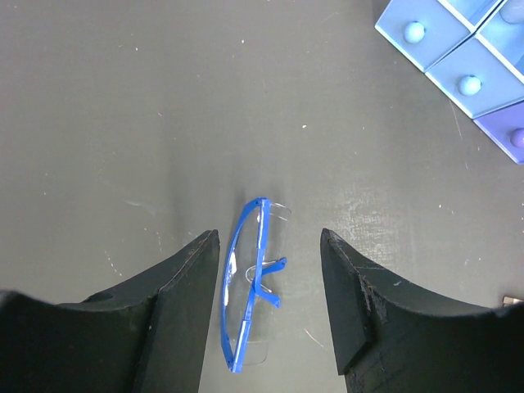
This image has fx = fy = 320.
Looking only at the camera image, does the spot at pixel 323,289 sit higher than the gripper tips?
no
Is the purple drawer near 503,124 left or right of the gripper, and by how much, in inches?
9.4 inches to the right
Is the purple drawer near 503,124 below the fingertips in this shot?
no
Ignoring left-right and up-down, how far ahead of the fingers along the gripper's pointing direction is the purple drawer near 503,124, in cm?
18.5 centimeters
